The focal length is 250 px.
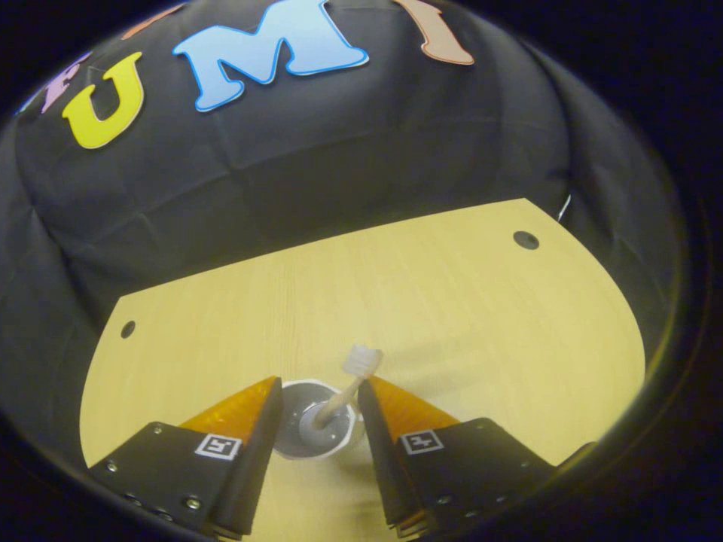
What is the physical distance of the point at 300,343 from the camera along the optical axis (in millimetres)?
307

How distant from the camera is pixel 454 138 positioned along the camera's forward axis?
48.0 centimetres

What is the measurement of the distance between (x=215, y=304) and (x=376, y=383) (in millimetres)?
383

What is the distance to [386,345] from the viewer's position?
31.1cm

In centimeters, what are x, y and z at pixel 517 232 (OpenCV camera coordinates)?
(32.9, -9.8, 43.9)

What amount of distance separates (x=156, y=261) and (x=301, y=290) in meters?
0.51

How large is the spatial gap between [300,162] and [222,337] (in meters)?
0.41

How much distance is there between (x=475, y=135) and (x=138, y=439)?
28.71 inches

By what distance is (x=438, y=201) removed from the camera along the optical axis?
1.933ft

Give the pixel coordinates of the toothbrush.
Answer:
(363, 363)

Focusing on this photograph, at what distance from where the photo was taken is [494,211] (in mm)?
507

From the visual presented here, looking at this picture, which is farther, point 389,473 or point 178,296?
point 178,296

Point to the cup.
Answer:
[313,435]

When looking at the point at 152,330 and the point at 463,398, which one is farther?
the point at 152,330

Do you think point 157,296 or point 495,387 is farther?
point 157,296

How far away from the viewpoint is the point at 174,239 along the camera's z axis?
50.7 cm

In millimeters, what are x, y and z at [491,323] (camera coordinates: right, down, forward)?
(184, 74, 304)

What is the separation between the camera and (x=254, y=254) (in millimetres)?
586

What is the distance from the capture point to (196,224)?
0.50 meters
